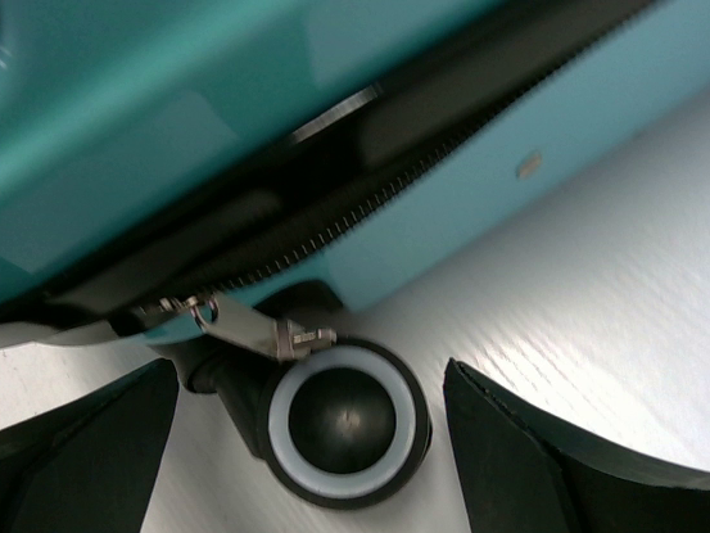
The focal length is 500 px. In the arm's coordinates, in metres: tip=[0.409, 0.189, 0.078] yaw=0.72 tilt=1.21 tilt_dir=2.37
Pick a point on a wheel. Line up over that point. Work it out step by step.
Wheel: pixel (346, 429)
Where the gripper would land: (320, 380)
Error right in the picture ≈ 0.008 m
Error up in the picture ≈ -0.015 m
Picture right, in the arm's axes = (cos(yaw), sin(yaw)) = (cos(0.72), sin(0.72)) = (0.752, 0.659)
Picture up, in the arm's axes = (-sin(yaw), cos(yaw)) = (-0.659, 0.752)
Move = error right × picture right + error up × picture up = 0.008 × (0.752, 0.659) + (-0.015) × (-0.659, 0.752) = (0.016, -0.006) m
Target = tip + move = (0.409, 0.189) + (0.016, -0.006) = (0.425, 0.183) m
Length of the move = √(0.016² + (-0.006)²) = 0.017 m
Lined up to begin with (within 0.02 m)? 0.017 < 0.02, so yes
